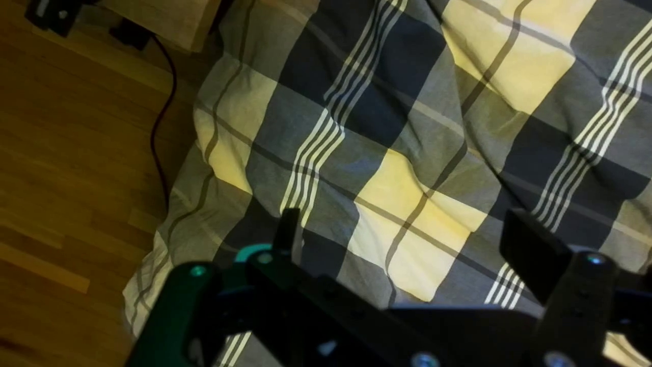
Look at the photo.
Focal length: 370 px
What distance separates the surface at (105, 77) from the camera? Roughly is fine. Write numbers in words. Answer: one hundred nine centimetres
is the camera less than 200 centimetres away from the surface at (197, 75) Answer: yes
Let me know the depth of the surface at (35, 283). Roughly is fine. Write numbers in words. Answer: one hundred twenty-nine centimetres
